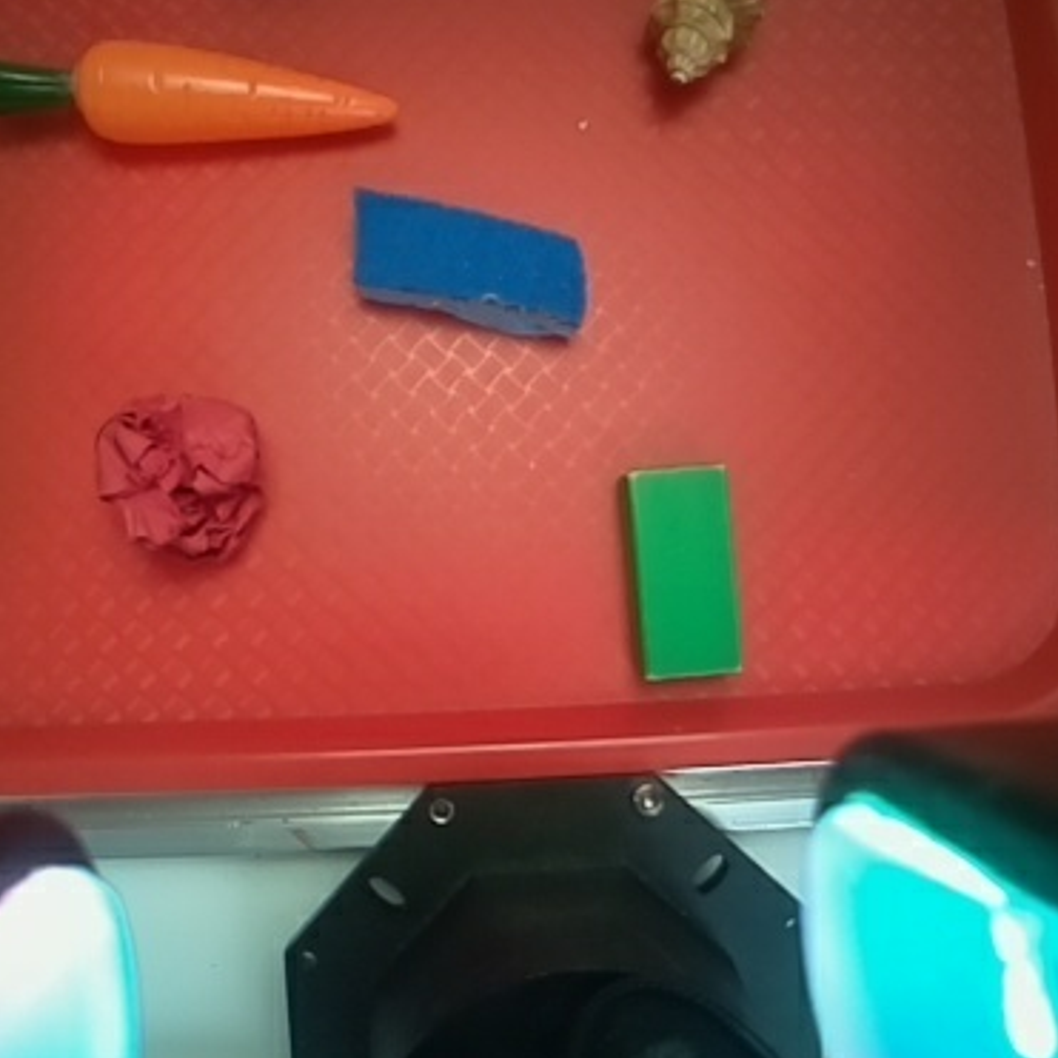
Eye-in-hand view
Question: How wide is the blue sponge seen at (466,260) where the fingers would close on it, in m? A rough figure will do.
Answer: 0.03 m.

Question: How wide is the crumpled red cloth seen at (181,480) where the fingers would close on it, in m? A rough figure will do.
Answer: 0.04 m.

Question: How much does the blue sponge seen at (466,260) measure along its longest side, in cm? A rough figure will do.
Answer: 7 cm.

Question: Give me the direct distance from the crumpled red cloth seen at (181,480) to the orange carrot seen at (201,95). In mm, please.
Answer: 112 mm.

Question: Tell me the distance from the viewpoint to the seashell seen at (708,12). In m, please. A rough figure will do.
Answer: 0.26 m.

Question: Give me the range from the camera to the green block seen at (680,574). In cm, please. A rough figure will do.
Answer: 26 cm.

